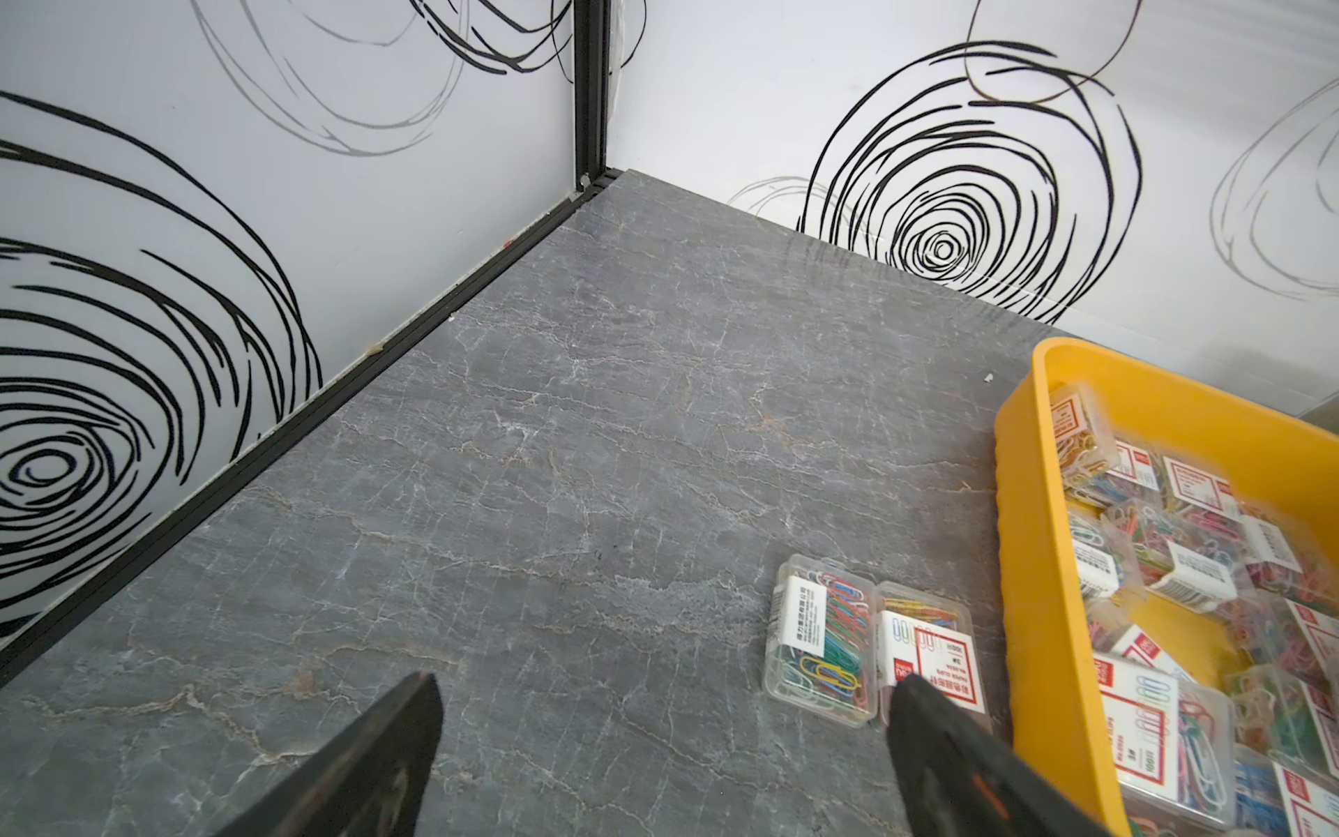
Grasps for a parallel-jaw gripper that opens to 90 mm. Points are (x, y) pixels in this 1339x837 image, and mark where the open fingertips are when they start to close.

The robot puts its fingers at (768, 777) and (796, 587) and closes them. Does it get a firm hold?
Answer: No

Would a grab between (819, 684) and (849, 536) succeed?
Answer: No

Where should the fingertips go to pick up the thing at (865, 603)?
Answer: [[852, 746], [871, 575]]

